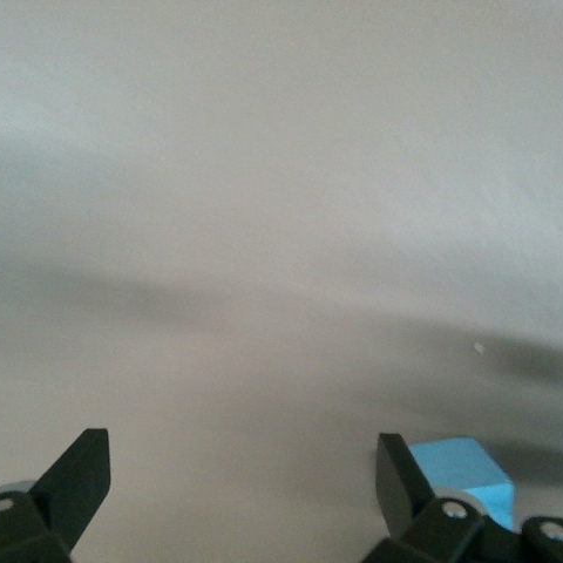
wrist image vertical delta from the tool axis to the square-on blue block	Down 7.6 cm
TCP approach offset of the square-on blue block	14.8 cm
lateral gap from the jaws to the square-on blue block	Right 14.1 cm
